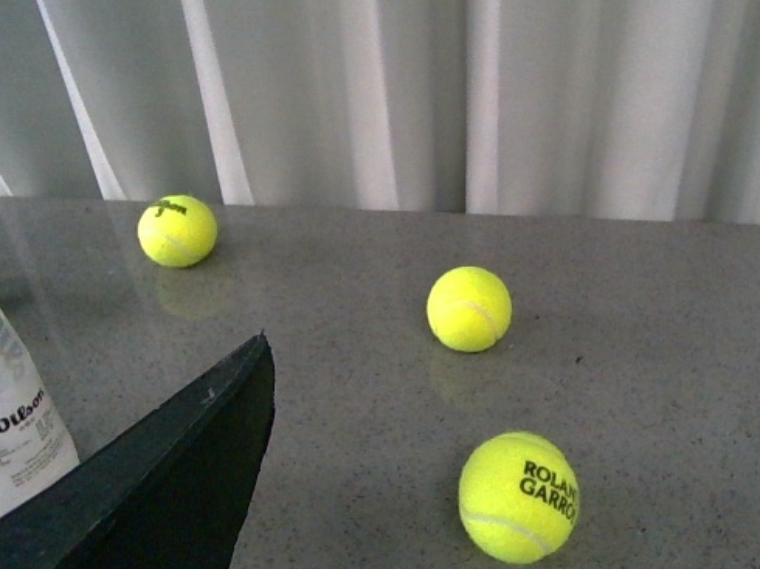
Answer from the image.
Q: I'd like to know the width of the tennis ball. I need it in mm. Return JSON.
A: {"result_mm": 69}
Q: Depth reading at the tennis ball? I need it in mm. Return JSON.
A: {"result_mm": 470}
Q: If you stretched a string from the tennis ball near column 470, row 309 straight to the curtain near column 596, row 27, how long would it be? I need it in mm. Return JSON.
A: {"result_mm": 326}
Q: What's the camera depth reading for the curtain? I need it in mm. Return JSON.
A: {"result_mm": 618}
